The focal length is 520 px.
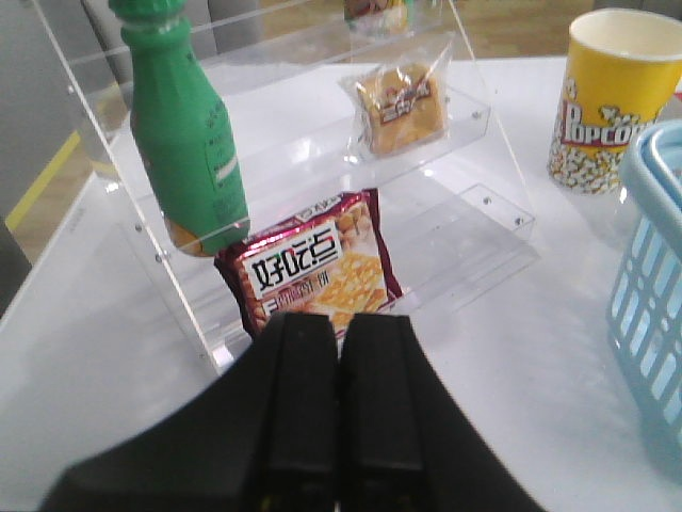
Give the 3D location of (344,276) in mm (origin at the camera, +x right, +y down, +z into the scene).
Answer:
(2, 37, 431)

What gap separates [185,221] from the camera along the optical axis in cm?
38.8

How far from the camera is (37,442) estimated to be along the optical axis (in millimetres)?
416

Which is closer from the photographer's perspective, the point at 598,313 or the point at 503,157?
the point at 598,313

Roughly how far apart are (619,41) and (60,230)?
0.65m

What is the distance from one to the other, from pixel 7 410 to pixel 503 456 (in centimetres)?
40.2

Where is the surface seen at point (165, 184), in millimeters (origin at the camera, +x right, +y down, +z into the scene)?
(-123, -34, 367)

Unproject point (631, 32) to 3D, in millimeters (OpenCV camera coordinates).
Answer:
(299, -206, 543)

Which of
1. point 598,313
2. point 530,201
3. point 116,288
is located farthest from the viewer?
point 530,201

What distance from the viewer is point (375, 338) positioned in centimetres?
10.3

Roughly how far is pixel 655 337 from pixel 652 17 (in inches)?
13.88

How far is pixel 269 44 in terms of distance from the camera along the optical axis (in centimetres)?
42.2

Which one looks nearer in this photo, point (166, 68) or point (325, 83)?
point (166, 68)

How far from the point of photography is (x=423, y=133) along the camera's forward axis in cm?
49.5

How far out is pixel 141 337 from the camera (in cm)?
48.8

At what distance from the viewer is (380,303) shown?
0.47 metres

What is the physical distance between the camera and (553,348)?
460 millimetres

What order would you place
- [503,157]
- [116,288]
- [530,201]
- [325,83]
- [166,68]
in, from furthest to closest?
[325,83] → [503,157] → [530,201] → [116,288] → [166,68]

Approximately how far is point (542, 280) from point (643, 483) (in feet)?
0.64

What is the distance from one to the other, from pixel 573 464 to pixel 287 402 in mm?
380

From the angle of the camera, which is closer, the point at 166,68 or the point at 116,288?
the point at 166,68

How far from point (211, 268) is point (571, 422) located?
363 millimetres

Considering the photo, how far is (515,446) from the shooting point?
1.307 feet
